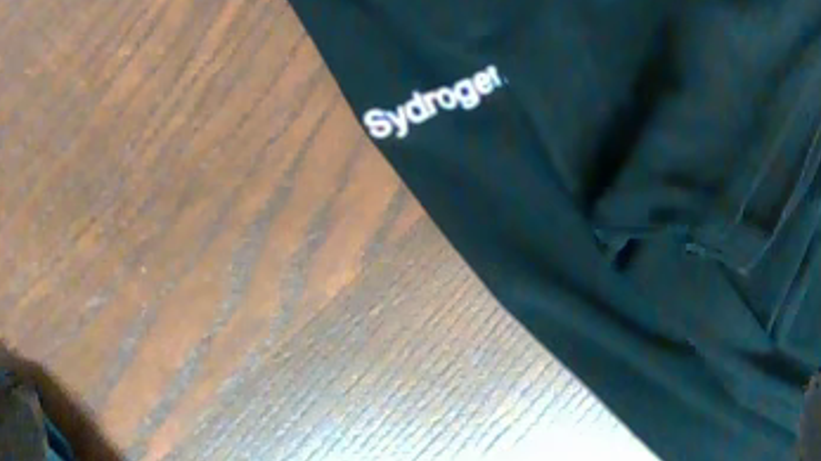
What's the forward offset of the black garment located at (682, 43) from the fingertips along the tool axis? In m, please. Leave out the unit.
0.214

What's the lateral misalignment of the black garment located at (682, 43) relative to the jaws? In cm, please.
right by 10.1

